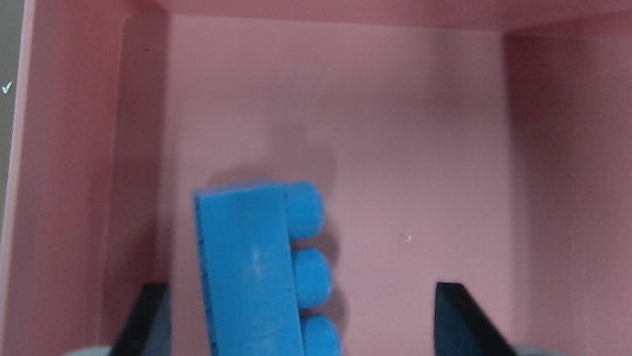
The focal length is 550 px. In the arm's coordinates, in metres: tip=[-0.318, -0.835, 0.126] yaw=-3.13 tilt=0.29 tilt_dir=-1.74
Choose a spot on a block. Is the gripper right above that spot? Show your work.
Block: at (258, 283)
Where the gripper would land: (284, 263)
Error right in the image ≈ -0.012 m
Error up in the image ≈ -0.008 m
Image right, in the arm's axes = (cos(yaw), sin(yaw)) = (cos(-3.13), sin(-3.13)) = (-1.000, -0.012)
Image up, in the arm's axes = (-sin(yaw), cos(yaw)) = (0.012, -1.000)
Move = error right × image right + error up × image up = -0.012 × (-1.000, -0.012) + (-0.008) × (0.012, -1.000) = (0.012, 0.008) m
Target = tip + move = (-0.318, -0.835) + (0.012, 0.008) = (-0.306, -0.827) m
Distance to move = √(0.012² + 0.008²) = 0.014 m
Lined up (within 0.02 m)? 0.014 < 0.02, so yes
